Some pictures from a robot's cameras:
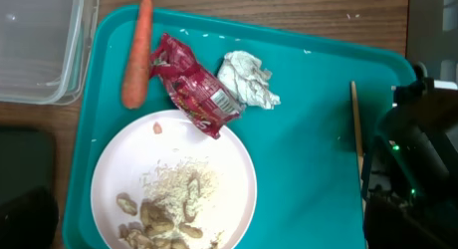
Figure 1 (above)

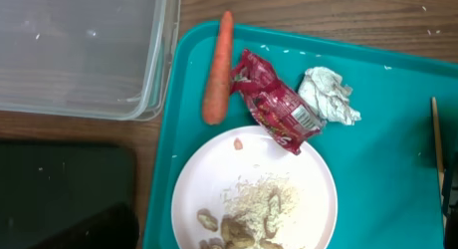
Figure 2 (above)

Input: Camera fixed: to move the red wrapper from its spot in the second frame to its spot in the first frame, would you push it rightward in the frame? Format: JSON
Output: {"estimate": "no"}
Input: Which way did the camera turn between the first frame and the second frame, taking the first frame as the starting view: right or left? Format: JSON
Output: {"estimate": "left"}
